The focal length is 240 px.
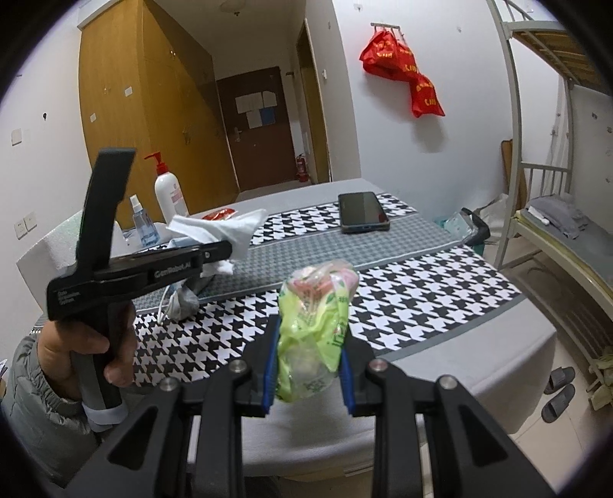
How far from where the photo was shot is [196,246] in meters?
0.194

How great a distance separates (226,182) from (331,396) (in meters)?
3.329

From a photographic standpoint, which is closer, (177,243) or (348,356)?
(348,356)

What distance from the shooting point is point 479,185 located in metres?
1.454

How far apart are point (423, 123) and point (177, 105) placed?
6.498ft

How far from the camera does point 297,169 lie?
144.72 inches

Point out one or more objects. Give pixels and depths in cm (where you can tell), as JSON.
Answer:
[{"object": "grey cloth", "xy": [184, 303], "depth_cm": 24.0}, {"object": "soft green-yellow plastic packet", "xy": [313, 330], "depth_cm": 9.7}, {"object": "houndstooth table cloth", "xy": [421, 290], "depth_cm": 22.5}, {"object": "tissue", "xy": [225, 227], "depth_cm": 22.8}, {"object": "dark phone", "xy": [362, 213], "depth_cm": 38.1}, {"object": "bunk bed", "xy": [567, 238]}]

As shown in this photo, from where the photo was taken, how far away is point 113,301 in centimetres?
9.8

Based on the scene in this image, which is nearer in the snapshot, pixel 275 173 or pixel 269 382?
pixel 269 382

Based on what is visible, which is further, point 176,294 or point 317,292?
point 176,294

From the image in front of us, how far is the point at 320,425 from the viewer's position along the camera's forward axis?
5.19 inches

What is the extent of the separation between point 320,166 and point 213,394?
296.4 cm

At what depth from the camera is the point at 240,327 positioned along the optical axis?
0.735ft

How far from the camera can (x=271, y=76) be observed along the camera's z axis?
2.882 m

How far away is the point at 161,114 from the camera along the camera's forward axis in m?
1.247

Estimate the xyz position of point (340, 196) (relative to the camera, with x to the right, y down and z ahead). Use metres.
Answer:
(0.068, -0.130, 0.465)

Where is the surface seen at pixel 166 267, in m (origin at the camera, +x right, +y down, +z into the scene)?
(-0.089, 0.004, 0.131)

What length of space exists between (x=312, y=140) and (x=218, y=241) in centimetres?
281.1
